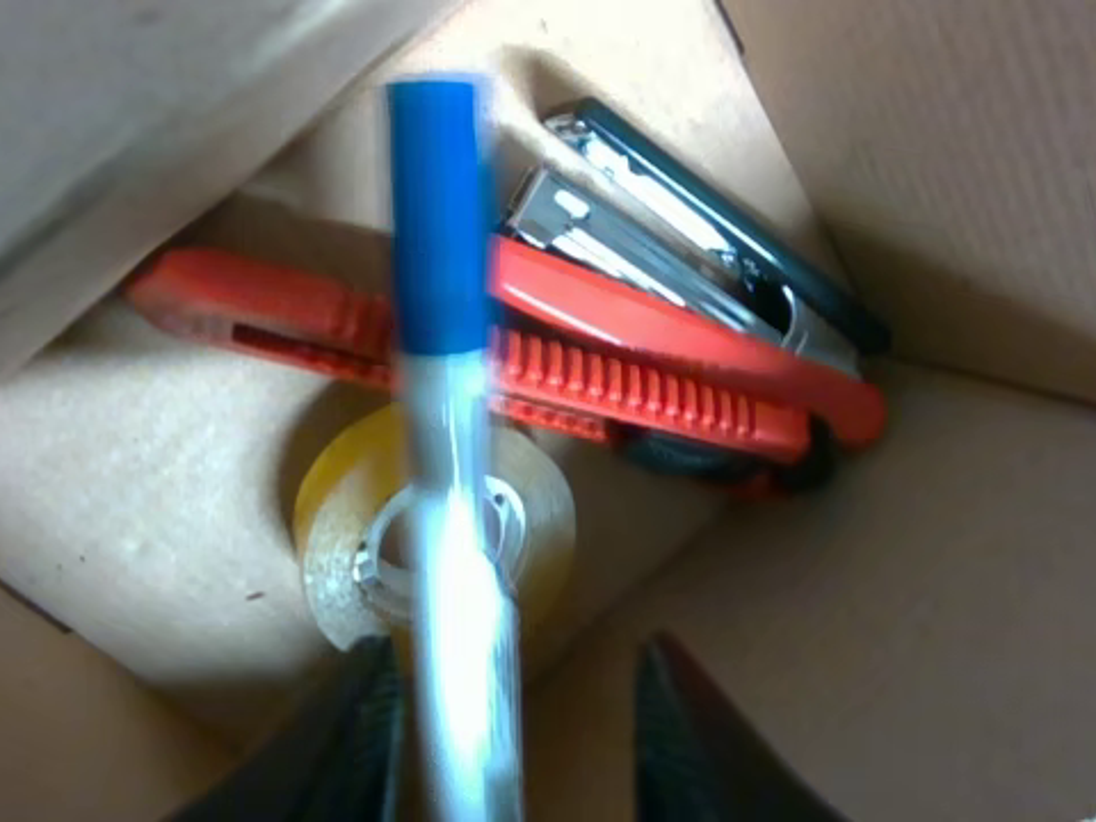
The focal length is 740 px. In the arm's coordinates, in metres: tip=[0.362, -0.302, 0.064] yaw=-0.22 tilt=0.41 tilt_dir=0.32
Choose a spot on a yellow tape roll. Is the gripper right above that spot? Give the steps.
Yellow tape roll: pixel (350, 494)
Going straight down, the gripper lands at: (402, 517)
Offset right in the image ≈ -0.011 m
Offset up in the image ≈ 0.006 m
Image right, in the arm's axes = (cos(yaw), sin(yaw)) = (cos(-0.22), sin(-0.22)) = (0.976, -0.218)
Image up, in the arm's axes = (-sin(yaw), cos(yaw)) = (0.218, 0.976)
Move = offset right × image right + offset up × image up = -0.011 × (0.976, -0.218) + 0.006 × (0.218, 0.976) = (-0.009, 0.008) m
Goal = tip + move = (0.362, -0.302) + (-0.009, 0.008) = (0.353, -0.294) m
Length of the move = √((-0.009)² + 0.008²) = 0.012 m
Lined up (within 0.02 m)? 0.012 < 0.02, so yes
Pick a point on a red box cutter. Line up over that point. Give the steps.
Red box cutter: pixel (624, 366)
Going straight down, the gripper lands at: (402, 517)
Offset right in the image ≈ 0.042 m
Offset up in the image ≈ 0.030 m
Image right, in the arm's axes = (cos(yaw), sin(yaw)) = (cos(-0.22), sin(-0.22)) = (0.976, -0.218)
Image up, in the arm's axes = (-sin(yaw), cos(yaw)) = (0.218, 0.976)
Move = offset right × image right + offset up × image up = 0.042 × (0.976, -0.218) + 0.030 × (0.218, 0.976) = (0.048, 0.020) m
Goal = tip + move = (0.362, -0.302) + (0.048, 0.020) = (0.410, -0.282) m
Length of the move = √(0.048² + 0.020²) = 0.052 m
Already lined up (within 0.02 m)? 0.052 ≥ 0.02, so no
